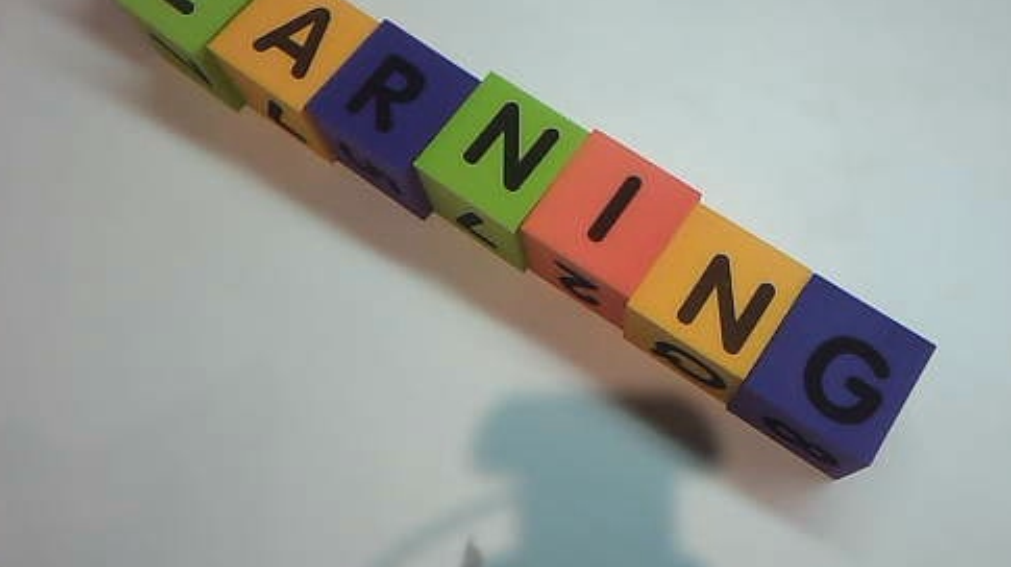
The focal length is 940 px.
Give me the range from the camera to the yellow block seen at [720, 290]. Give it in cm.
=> 34.9 centimeters
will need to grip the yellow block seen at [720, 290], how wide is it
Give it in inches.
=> 2.0 inches
